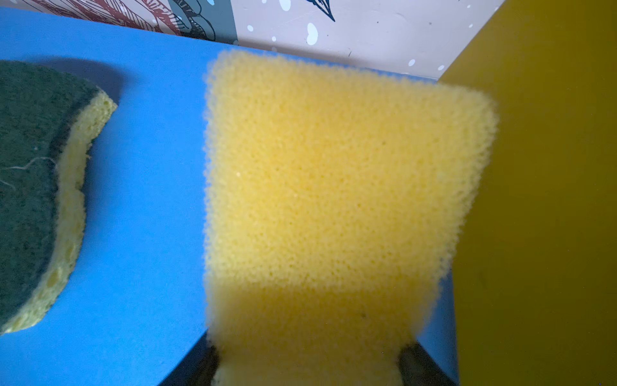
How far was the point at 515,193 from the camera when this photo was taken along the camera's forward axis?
0.299 ft

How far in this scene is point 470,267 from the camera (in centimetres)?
10.9

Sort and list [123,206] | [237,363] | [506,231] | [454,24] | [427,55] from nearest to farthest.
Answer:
1. [237,363]
2. [506,231]
3. [123,206]
4. [454,24]
5. [427,55]

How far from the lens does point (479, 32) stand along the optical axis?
4.75 inches

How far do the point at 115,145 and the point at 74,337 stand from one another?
0.295ft

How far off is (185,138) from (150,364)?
4.21 inches

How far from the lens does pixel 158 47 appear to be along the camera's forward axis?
14.3 cm

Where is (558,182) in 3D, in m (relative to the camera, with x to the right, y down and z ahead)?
(0.088, -0.002, 0.076)

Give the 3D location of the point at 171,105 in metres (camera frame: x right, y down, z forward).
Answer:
(-0.084, -0.048, 0.133)

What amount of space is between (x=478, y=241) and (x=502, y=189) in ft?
0.084

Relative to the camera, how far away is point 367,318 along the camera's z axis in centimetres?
6.1

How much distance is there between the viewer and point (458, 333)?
11.1cm

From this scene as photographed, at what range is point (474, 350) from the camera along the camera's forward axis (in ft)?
0.333

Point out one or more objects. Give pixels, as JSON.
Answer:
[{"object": "coarse yellow sponge", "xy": [333, 183]}]

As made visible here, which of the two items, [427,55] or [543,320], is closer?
[543,320]

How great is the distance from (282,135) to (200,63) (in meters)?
0.129

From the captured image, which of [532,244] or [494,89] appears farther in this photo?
[494,89]

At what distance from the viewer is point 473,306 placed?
0.105 m
